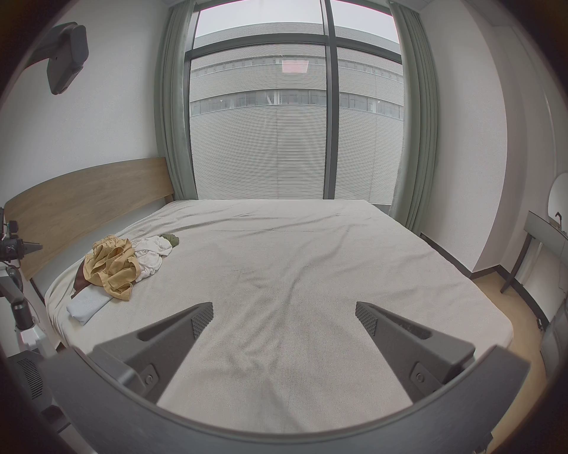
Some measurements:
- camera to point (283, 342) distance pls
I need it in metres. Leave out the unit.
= 0.281
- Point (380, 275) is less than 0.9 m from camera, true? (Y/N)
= Y.
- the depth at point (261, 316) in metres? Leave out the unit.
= 0.342
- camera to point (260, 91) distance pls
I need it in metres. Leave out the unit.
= 1.125
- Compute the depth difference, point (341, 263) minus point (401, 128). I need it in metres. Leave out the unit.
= -0.560
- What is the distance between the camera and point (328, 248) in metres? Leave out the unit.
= 0.622
